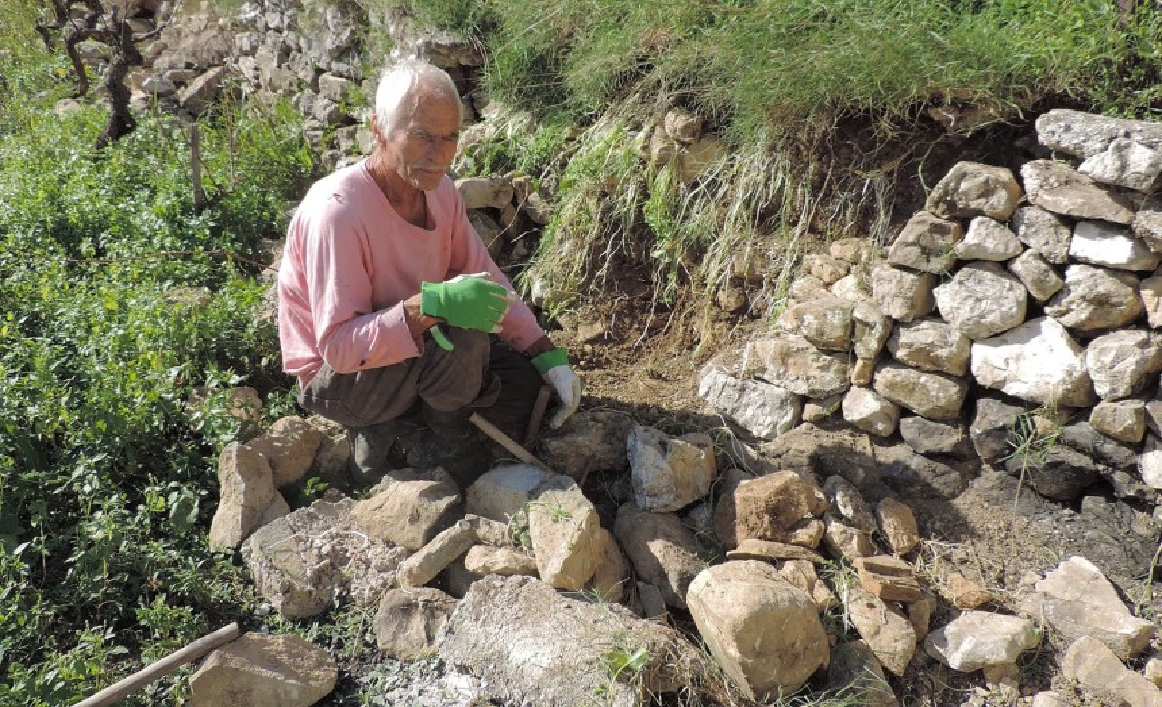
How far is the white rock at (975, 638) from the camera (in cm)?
251.6
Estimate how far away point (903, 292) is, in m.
2.990
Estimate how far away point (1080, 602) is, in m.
2.600
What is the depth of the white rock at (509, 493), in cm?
293.2
